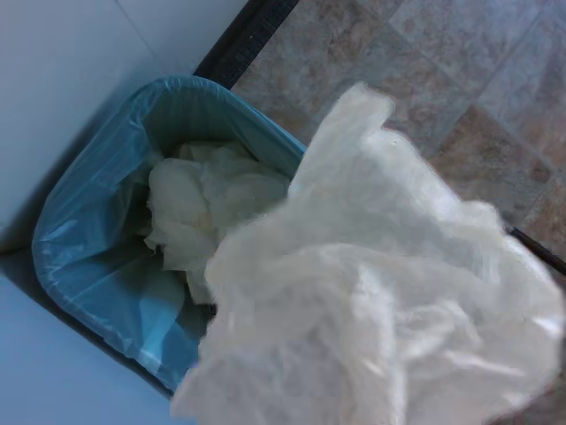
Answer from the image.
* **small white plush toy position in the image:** not visible
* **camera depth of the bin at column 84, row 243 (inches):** 21.6
